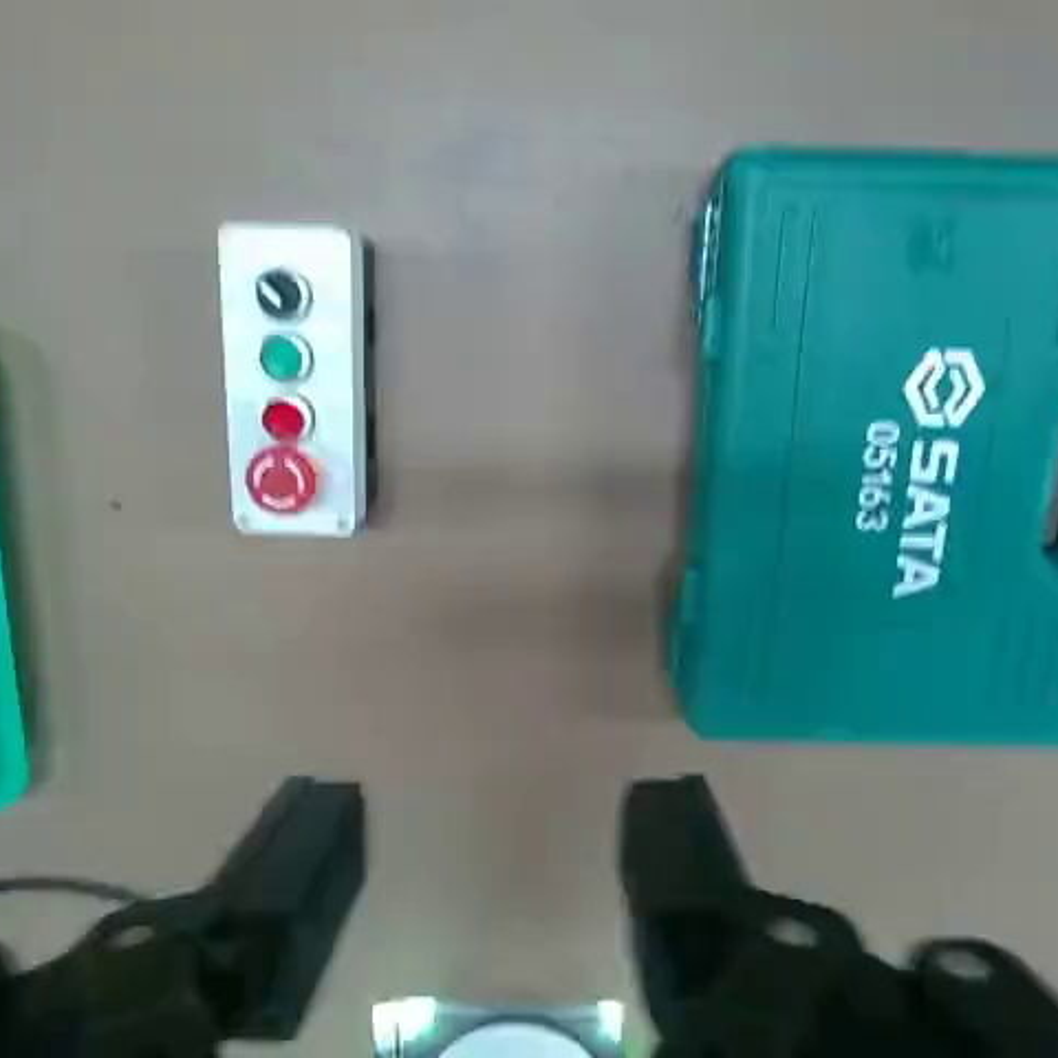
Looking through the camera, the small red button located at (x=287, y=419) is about 467 mm away.
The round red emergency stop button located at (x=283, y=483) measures 39 mm across.
